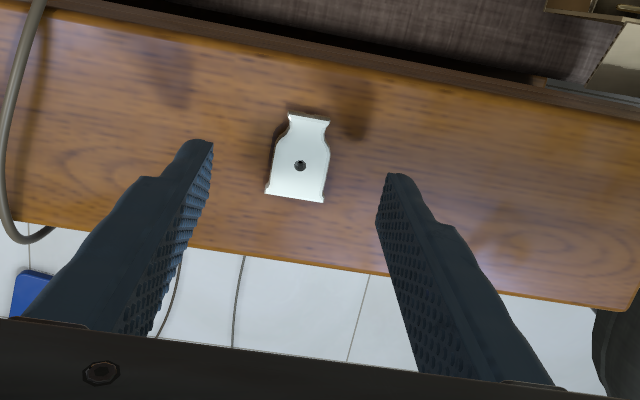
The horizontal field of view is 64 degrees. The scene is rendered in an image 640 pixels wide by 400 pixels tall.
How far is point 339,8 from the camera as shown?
329mm

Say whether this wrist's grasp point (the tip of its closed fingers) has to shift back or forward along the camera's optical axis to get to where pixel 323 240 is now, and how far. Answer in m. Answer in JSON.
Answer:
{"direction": "forward", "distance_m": 0.052}

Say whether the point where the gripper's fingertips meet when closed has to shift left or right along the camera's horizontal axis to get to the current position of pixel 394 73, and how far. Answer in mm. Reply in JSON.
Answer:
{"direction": "right", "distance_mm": 43}

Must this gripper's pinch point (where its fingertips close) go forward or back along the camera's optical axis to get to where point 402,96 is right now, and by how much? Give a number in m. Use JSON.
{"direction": "forward", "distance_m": 0.024}

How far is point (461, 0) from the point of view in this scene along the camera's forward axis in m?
0.330

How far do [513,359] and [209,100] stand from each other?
17.3 centimetres

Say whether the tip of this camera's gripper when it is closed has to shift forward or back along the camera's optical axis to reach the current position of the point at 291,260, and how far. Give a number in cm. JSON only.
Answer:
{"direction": "forward", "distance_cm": 5.7}

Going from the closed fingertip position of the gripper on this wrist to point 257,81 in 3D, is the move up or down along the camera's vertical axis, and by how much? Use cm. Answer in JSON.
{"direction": "up", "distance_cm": 4.7}

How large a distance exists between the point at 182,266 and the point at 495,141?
73.0cm

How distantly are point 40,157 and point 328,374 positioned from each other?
0.214 m

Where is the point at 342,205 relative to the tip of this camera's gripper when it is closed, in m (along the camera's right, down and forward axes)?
(0.020, 0.009, 0.045)

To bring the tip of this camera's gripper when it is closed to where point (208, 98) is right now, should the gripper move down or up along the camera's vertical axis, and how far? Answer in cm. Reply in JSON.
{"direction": "up", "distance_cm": 3.9}

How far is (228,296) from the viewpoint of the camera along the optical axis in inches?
35.79

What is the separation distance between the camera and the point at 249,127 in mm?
236

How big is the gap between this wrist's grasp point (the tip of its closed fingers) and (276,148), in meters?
0.032

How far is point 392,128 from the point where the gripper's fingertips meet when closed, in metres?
0.059

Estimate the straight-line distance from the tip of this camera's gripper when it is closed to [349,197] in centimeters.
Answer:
5.0

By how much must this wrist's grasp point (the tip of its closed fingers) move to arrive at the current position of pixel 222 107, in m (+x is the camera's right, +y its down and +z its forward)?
(-0.035, -0.036, 0.024)

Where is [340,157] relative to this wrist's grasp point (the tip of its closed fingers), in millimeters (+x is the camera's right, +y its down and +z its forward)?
(19, -14, 35)

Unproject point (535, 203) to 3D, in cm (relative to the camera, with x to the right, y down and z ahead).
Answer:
(10.8, 0.2, 25.6)
